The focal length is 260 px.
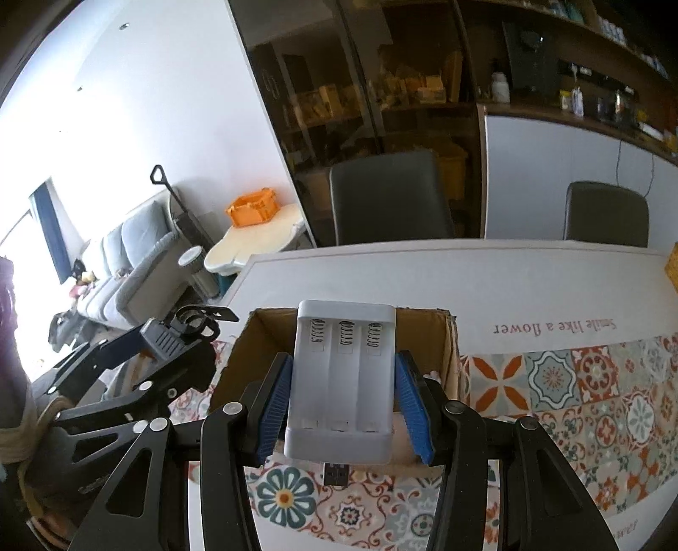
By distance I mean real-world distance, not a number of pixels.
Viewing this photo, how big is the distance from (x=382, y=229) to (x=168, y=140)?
5.809ft

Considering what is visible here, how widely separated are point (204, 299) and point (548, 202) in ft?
6.64

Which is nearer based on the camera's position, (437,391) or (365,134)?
(437,391)

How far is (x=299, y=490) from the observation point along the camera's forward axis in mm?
274

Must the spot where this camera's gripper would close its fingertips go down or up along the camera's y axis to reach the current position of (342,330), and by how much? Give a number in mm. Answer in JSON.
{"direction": "up", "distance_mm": 19}

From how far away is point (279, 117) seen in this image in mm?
944

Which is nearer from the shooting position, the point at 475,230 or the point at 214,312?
the point at 214,312

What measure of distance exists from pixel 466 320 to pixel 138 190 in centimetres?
268.7

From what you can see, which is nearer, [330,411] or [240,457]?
[240,457]

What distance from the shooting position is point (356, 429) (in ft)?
0.33

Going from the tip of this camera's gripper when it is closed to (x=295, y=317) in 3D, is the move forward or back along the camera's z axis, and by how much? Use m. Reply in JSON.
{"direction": "forward", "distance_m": 0.179}

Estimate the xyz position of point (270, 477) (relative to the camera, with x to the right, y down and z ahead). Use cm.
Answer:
(-10.2, 26.4, 29.3)

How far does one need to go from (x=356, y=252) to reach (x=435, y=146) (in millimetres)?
780

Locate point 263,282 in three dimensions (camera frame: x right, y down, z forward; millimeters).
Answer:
(-196, -23, 623)

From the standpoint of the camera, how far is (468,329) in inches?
15.42

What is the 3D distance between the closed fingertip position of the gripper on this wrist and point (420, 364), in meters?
0.22

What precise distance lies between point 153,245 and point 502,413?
2374mm

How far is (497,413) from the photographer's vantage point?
281 mm

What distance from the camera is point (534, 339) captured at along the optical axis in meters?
0.34

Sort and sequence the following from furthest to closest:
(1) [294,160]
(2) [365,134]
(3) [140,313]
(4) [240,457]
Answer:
(3) [140,313] > (1) [294,160] > (2) [365,134] > (4) [240,457]

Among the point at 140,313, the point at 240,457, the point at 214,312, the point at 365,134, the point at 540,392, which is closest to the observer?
the point at 240,457

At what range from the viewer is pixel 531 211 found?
0.82 meters

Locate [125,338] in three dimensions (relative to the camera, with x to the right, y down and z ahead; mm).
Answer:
(-159, 33, 140)

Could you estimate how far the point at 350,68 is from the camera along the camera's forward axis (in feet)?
2.38

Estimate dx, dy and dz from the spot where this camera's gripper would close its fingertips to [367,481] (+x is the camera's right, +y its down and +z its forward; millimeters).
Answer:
(29, 204, 138)

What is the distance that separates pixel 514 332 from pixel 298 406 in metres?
0.39

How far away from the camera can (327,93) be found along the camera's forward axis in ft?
2.80
